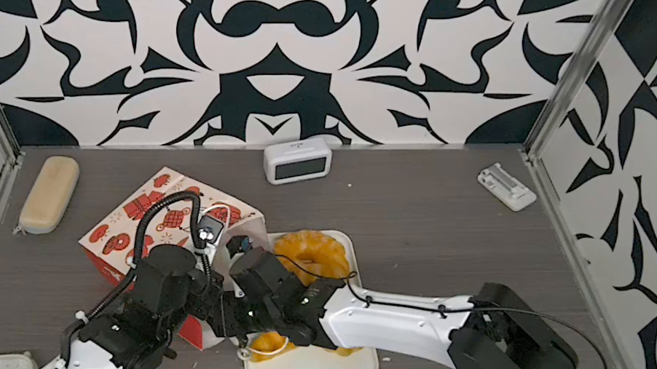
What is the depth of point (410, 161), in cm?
119.2
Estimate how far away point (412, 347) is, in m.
0.580
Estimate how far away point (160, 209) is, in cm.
59.0
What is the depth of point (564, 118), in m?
1.170
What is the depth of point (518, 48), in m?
1.092
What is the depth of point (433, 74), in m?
1.142
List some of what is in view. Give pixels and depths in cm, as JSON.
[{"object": "small white remote device", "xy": [511, 191], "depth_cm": 113.5}, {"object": "beige glasses case", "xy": [52, 191], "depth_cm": 110.8}, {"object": "white digital alarm clock", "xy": [311, 160], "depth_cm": 112.8}]
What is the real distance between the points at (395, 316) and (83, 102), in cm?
85.9
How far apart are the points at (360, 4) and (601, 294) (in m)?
0.717
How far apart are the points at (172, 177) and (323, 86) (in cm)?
39.8
